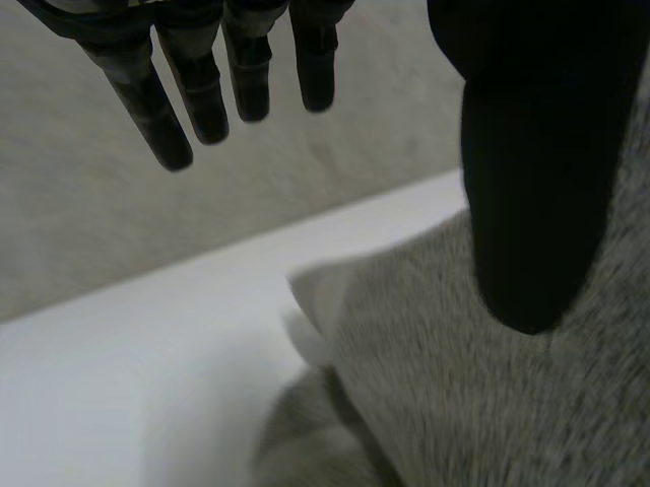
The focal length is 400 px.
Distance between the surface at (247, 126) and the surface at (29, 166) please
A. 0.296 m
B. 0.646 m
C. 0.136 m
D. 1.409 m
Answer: A.
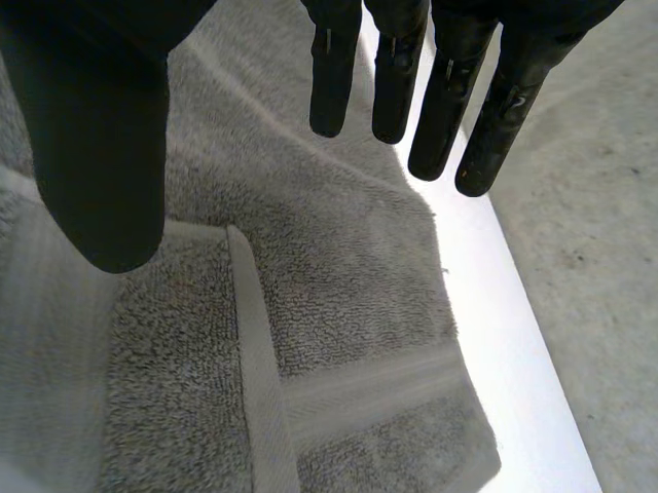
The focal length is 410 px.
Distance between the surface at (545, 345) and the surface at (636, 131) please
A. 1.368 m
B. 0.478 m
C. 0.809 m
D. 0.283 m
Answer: D.
